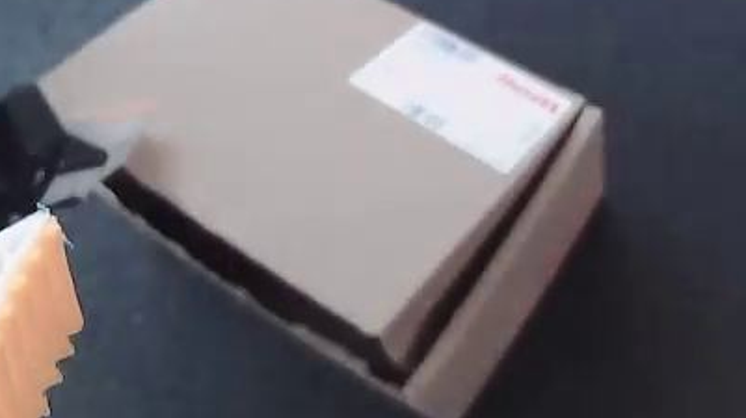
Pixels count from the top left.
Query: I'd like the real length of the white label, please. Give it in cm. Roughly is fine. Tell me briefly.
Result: It comes to about 7cm.
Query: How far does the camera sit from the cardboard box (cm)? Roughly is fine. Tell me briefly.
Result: The cardboard box sits about 35cm away.
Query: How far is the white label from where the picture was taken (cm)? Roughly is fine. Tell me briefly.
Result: It's roughly 37cm from the lens.
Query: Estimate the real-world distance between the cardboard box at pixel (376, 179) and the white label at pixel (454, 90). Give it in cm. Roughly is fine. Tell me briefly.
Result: Approximately 5cm.
